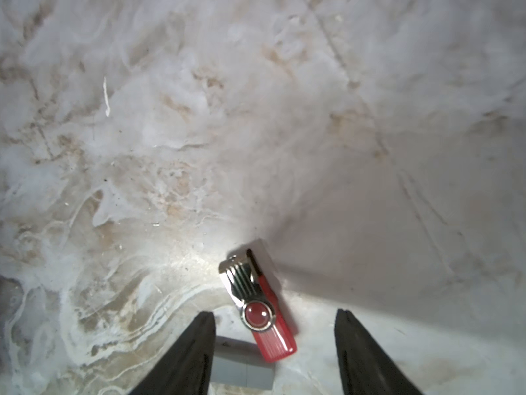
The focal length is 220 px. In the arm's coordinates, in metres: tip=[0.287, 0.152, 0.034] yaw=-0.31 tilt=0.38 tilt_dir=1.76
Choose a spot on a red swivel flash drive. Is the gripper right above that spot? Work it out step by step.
Red swivel flash drive: at (259, 304)
Spot straight below the gripper: (285, 293)
Gap right in the picture ≈ -0.010 m
Gap up in the picture ≈ 0.000 m
Picture right, in the arm's axes = (cos(yaw), sin(yaw)) = (cos(-0.31), sin(-0.31)) = (0.952, -0.305)
Picture up, in the arm's axes = (-sin(yaw), cos(yaw)) = (0.305, 0.952)
Move = gap right × picture right + gap up × picture up = -0.010 × (0.952, -0.305) + 0.000 × (0.305, 0.952) = (-0.010, 0.003) m
Goal = tip + move = (0.287, 0.152) + (-0.010, 0.003) = (0.277, 0.155) m
Distance to move = √((-0.010)² + 0.003²) = 0.010 m
Lined up (within 0.02 m)? 0.010 < 0.02, so yes
